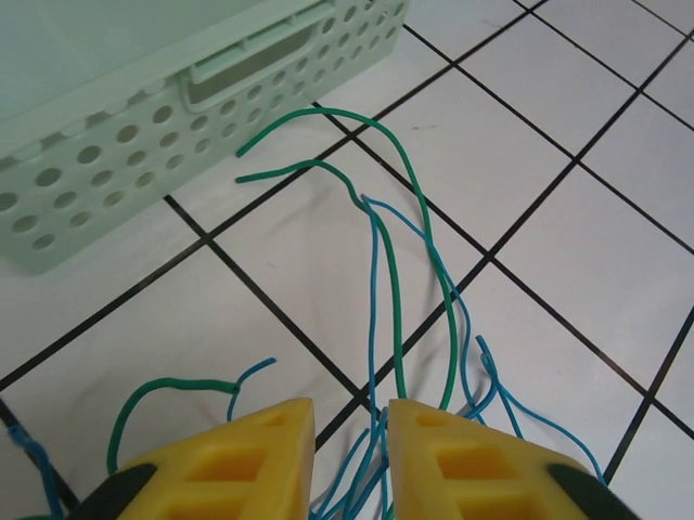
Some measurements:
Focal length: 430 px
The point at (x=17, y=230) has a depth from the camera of 0.148 m.
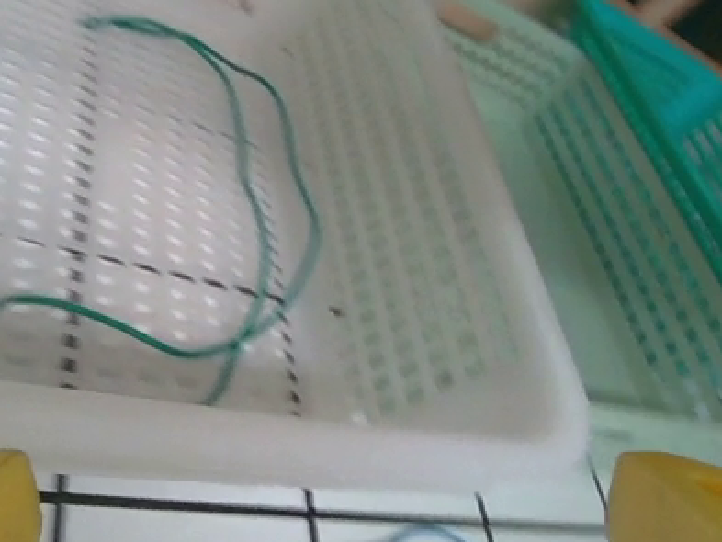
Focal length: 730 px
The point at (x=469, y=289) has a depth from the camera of 0.291 m.
